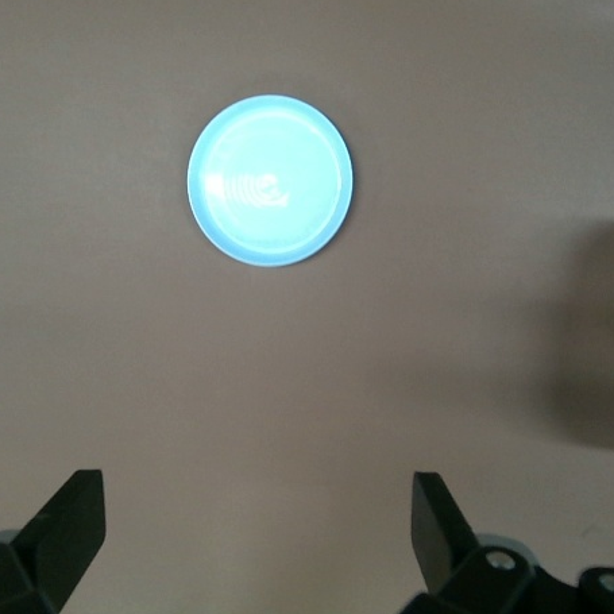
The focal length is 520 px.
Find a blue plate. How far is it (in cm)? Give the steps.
Pixel: (269, 170)
Endpoints: (269, 96), (269, 265)
Size in pixels = 265 - 96 = 169 px
Actual size: about 18.5 cm
Depth = focal length * actual size / size in pixels = 520 * 18.5 / 169 = 56.9 cm
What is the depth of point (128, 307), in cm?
63.5
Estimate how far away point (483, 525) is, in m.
0.621
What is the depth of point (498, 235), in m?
0.574
